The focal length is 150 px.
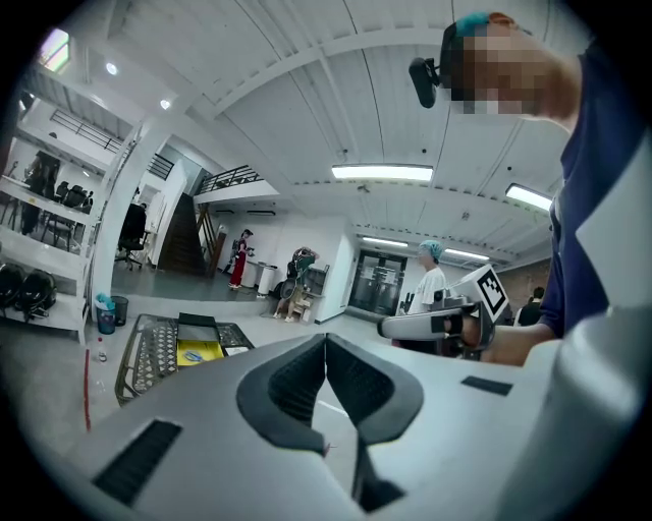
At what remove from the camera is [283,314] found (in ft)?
8.546

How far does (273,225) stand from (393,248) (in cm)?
294.2

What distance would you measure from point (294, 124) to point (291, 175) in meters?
0.844

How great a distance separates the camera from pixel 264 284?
2926 mm

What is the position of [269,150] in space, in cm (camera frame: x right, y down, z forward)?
(-69.2, -145.2, 168.6)

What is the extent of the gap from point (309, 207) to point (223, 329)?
2.628m

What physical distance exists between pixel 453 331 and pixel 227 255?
431.0cm

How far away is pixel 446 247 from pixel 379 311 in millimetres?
2097

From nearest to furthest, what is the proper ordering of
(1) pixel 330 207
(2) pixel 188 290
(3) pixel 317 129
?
(3) pixel 317 129, (2) pixel 188 290, (1) pixel 330 207

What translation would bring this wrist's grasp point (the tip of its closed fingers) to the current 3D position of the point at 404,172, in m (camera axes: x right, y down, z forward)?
(0.811, -0.951, 1.204)

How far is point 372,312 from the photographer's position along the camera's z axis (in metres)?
3.601

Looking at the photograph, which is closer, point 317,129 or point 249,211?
point 317,129

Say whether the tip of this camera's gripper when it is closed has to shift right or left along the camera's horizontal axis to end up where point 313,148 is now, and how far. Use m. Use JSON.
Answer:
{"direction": "left", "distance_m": 0.122}

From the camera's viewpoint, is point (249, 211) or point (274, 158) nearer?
point (274, 158)

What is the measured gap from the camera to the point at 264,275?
2.959 metres

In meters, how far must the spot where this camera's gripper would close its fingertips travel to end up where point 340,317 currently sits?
3.604

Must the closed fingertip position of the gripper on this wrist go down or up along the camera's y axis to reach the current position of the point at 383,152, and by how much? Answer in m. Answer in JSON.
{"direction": "up", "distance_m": 1.260}

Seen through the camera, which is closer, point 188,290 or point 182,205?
point 188,290

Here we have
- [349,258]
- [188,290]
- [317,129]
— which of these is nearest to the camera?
[317,129]

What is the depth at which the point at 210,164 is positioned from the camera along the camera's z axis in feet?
12.262

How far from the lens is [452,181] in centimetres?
140.7

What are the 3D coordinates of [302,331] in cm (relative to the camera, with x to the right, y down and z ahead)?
(-32.4, 107.9, 226.6)

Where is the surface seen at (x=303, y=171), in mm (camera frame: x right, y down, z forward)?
(-282, -1286, 1999)

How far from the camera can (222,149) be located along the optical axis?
120.08 inches

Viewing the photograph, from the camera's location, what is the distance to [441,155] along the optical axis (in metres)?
1.172

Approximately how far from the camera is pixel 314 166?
6.135ft

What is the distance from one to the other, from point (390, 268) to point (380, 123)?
313.8 centimetres
